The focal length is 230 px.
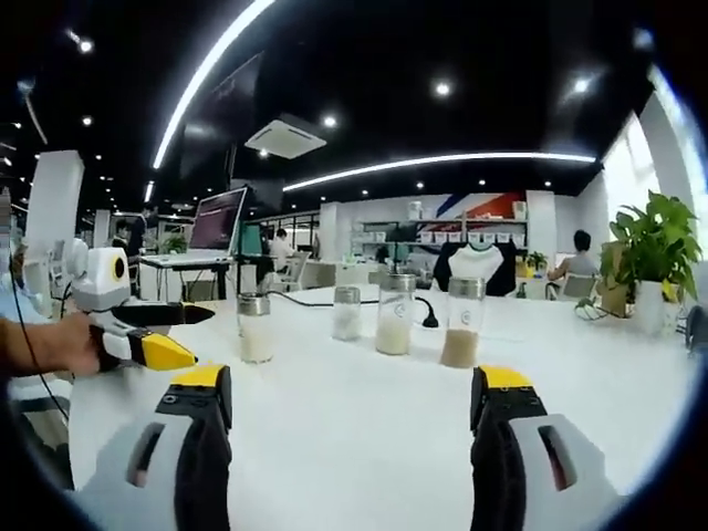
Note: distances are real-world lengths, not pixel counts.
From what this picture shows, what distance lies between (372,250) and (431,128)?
330.2 centimetres

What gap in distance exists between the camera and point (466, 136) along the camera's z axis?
2984 millimetres

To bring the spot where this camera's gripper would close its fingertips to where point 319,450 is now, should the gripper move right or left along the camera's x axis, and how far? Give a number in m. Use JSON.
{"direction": "left", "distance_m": 0.036}

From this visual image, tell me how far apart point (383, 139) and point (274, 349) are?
3.848 metres

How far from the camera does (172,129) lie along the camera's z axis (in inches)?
79.25

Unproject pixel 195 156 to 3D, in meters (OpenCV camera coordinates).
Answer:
(-0.643, -0.449, 0.727)

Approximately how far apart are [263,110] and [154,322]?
10.665ft

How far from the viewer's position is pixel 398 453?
0.434 ft

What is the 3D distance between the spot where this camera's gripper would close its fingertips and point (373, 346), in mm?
248

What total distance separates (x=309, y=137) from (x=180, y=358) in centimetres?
328.5

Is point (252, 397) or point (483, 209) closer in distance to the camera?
point (252, 397)

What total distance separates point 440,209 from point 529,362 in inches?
209.13

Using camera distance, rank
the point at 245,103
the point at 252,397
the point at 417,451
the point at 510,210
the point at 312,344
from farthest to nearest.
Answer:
the point at 510,210 > the point at 245,103 > the point at 312,344 > the point at 252,397 > the point at 417,451

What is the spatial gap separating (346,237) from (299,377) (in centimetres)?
573.7

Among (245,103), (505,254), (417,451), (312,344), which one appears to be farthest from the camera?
(505,254)

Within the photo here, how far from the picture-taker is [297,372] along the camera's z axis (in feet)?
0.865

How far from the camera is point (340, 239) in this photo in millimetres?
5965

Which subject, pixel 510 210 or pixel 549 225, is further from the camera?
pixel 510 210

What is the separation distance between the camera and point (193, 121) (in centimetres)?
74.3

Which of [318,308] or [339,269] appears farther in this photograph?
[339,269]

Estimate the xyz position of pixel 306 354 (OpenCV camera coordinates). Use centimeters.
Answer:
(-6.5, 12.9, 31.9)

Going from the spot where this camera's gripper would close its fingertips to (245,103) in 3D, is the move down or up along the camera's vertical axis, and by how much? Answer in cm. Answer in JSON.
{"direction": "up", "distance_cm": 55.9}

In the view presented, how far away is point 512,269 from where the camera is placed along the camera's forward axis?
870 millimetres

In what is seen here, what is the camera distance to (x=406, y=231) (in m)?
3.784

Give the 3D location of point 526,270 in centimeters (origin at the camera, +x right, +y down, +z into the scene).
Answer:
(204.6, 5.7, 219.5)

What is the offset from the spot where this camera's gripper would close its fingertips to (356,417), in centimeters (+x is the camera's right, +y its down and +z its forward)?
(-0.7, 8.3, 5.4)

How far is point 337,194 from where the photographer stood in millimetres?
5705
